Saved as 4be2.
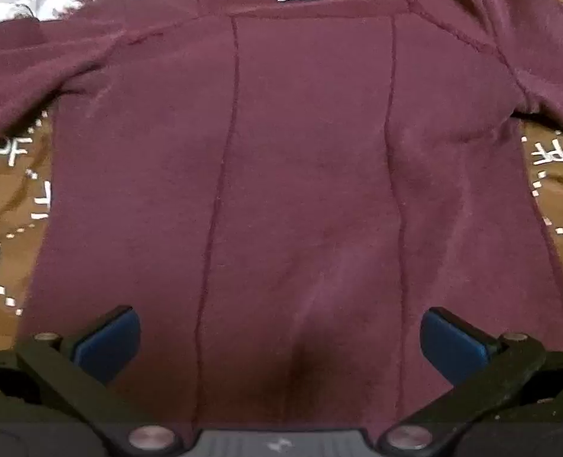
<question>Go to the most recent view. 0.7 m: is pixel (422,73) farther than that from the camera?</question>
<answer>no</answer>
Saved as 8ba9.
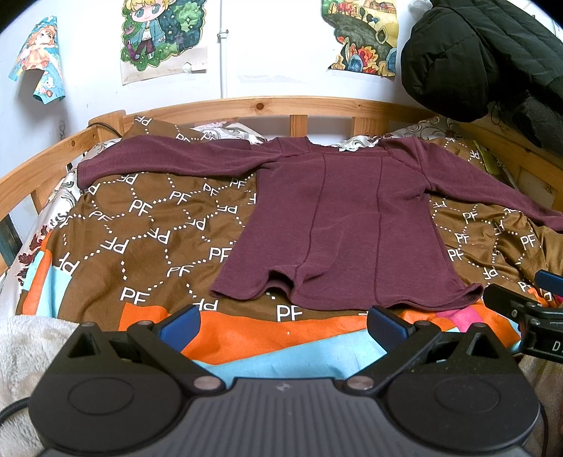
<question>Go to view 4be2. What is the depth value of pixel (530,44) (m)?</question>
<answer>It's roughly 0.325 m from the lens.</answer>
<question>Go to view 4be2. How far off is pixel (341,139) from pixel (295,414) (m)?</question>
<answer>My estimate is 0.191 m.</answer>
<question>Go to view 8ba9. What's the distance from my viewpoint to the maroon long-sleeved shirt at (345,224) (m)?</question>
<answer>I'd say 0.417 m.</answer>
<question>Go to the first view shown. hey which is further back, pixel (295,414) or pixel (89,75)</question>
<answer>pixel (89,75)</answer>
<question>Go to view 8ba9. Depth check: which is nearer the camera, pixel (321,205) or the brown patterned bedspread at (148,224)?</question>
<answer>I'd say the brown patterned bedspread at (148,224).</answer>
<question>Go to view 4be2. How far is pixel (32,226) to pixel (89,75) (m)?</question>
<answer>Roughly 0.122 m.</answer>
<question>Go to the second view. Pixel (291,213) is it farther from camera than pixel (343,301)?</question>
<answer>yes</answer>
